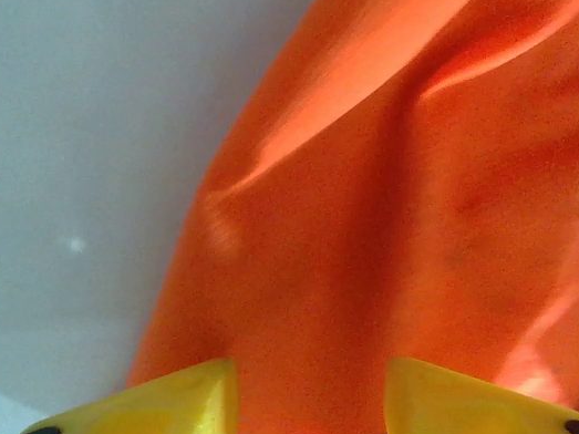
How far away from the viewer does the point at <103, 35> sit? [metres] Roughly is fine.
Approximately 0.08 metres.
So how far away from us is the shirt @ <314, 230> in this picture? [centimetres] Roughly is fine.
Approximately 10 centimetres.
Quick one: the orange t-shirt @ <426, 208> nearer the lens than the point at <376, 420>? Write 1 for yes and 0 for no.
1
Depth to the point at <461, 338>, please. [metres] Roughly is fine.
Approximately 0.11 metres.
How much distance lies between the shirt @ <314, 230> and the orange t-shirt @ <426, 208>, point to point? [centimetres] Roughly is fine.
Approximately 3 centimetres.
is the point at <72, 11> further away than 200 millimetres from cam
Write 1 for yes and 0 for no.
0
